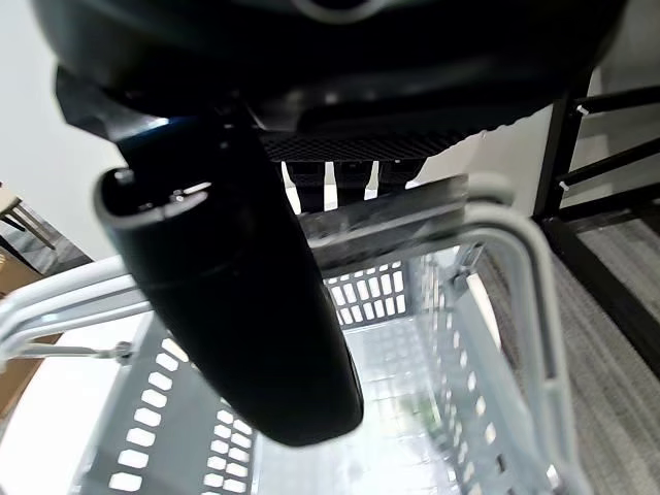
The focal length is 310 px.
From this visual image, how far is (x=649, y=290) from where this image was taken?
671mm

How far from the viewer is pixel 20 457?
483 millimetres

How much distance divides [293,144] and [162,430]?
0.268m

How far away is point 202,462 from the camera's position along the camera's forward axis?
267mm

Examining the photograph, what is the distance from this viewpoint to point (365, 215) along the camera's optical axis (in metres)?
0.110

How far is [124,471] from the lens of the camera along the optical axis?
20.6 cm

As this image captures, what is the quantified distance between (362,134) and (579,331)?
2.724 ft

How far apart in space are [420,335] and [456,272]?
0.199 metres

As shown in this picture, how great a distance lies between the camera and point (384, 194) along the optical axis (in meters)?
0.115

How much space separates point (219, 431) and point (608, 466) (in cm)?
63.6

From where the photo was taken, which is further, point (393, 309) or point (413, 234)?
point (393, 309)

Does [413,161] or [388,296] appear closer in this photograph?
[413,161]

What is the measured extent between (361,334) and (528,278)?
0.320 metres

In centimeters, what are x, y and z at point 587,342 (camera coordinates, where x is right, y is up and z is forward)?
(54.1, -18.3, 64.8)

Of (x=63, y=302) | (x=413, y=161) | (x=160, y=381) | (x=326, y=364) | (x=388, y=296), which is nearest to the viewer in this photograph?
(x=326, y=364)

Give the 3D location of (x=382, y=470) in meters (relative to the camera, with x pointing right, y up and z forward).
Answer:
(0.054, -0.217, 0.313)

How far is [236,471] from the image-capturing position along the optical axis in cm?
30.1

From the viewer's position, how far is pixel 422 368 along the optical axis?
0.362 meters

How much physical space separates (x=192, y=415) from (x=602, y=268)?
916 mm

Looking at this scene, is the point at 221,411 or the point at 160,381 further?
the point at 221,411

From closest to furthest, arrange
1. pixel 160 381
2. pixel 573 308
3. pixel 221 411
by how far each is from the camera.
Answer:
1. pixel 160 381
2. pixel 221 411
3. pixel 573 308

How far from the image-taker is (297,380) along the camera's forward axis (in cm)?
6.2

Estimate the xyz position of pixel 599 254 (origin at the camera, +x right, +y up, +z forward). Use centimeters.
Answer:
(67.3, 0.3, 77.0)
